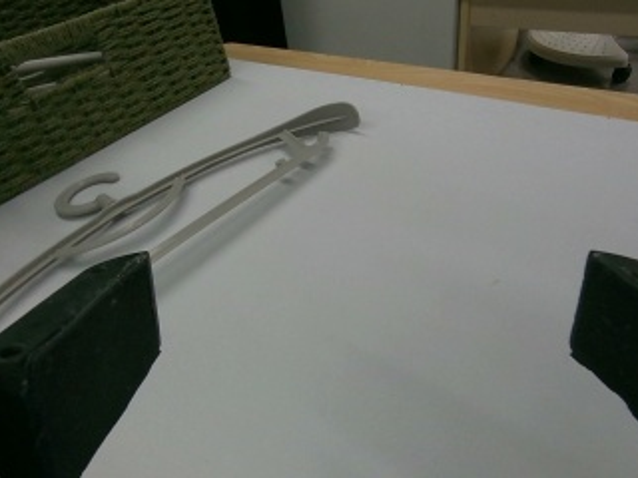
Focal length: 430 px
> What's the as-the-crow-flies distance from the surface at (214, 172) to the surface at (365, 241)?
It comes to 17.0cm.
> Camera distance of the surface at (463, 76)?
Its depth is about 47.2cm.
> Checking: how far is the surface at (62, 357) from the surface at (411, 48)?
163.3cm or so.
